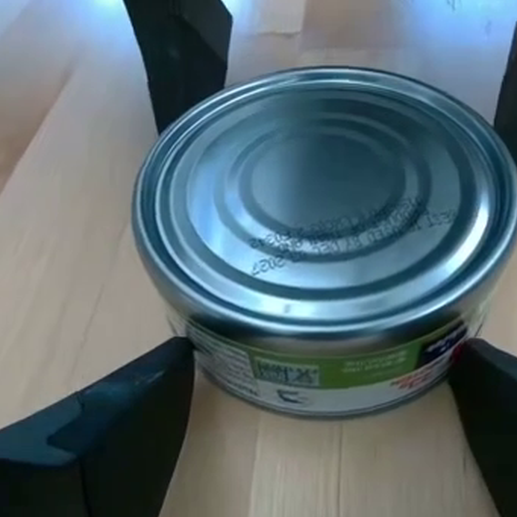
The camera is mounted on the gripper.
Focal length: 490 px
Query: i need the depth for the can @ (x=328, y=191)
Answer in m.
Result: 0.095 m, roughly.
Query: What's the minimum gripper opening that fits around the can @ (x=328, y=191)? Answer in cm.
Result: That'd be about 7.2 cm.
